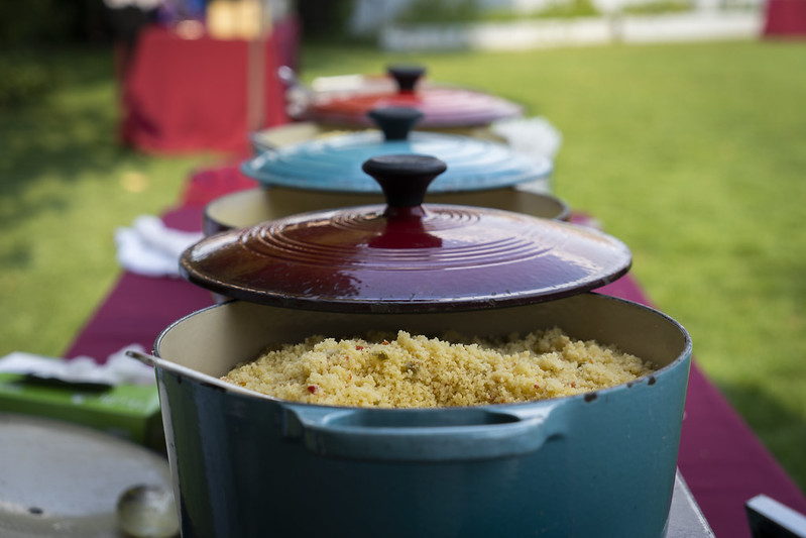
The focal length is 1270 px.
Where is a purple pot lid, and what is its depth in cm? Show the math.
Position in the image: (407, 252)
Edges: (183, 255), (627, 249)
Apparent span = √((627 − 183)² + (255 − 249)²) = 444 px
True span ≈ 29.2 cm
Depth = focal length × true span / apparent span = 1270 × 29.2 / 444 = 83.5 cm
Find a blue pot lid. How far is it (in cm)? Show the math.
Position in the image: (392, 138)
Edges: (241, 166), (550, 159)
Apparent span = √((550 − 241)² + (166 − 159)²) = 309 px
True span ≈ 26.5 cm
Depth = focal length × true span / apparent span = 1270 × 26.5 / 309 = 108.9 cm
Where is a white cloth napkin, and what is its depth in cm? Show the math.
Position in the image: (152, 246)
Edges: (117, 247), (202, 236)
Apparent span = √((202 − 117)² + (247 − 236)²) = 86 px
True span ≈ 10.6 cm
Depth = focal length × true span / apparent span = 1270 × 10.6 / 86 = 156.5 cm
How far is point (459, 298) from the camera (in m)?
0.774
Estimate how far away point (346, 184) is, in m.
1.029
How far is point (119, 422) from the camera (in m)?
1.072
